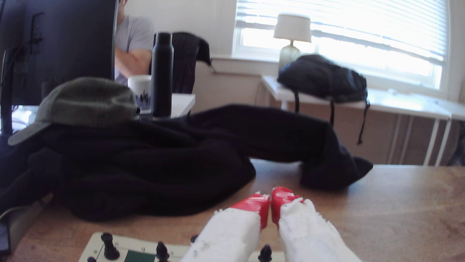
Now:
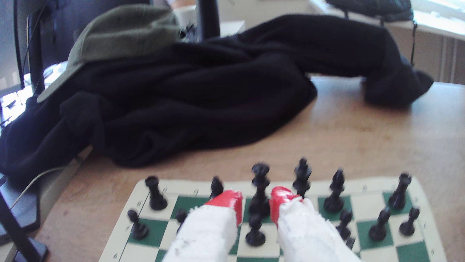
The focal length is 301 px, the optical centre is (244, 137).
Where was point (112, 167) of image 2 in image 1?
[71, 216]
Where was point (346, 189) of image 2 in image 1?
[273, 259]
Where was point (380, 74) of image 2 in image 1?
[317, 159]
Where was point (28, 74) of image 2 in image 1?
out of view
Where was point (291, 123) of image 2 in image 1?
[229, 201]
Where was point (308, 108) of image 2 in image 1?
[246, 188]
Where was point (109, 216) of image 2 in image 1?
[68, 259]
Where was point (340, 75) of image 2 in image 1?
[278, 160]
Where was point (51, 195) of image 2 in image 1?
[18, 229]
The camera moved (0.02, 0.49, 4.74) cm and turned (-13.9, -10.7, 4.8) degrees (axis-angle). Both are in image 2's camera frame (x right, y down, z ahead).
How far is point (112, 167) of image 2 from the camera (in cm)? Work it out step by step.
In image 1: (71, 216)
Lens distortion: too large to triangulate
Depth ~ 36.7 cm
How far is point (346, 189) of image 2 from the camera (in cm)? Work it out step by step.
In image 1: (273, 259)
Lens distortion: too large to triangulate
Depth ~ 30.0 cm
